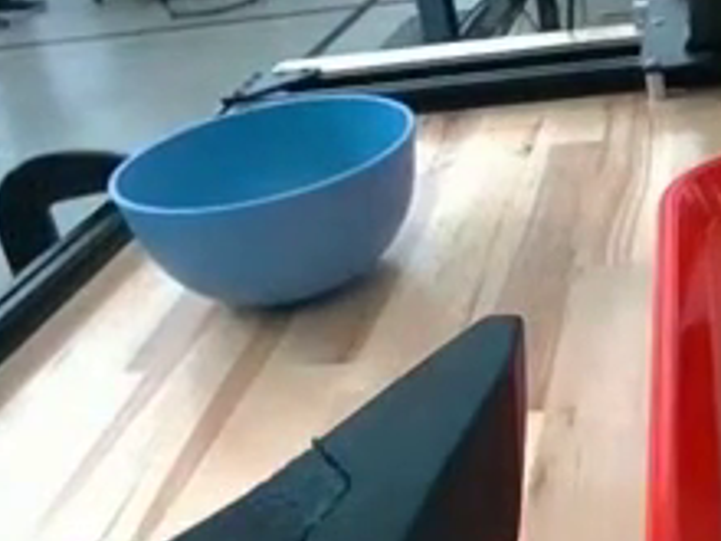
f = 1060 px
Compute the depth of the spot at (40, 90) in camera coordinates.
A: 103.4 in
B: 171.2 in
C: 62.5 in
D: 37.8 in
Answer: B
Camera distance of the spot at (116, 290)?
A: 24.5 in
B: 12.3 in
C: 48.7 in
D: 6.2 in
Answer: A
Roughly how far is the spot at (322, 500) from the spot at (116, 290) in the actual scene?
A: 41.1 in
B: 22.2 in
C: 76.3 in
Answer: B
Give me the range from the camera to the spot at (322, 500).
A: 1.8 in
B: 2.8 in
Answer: B
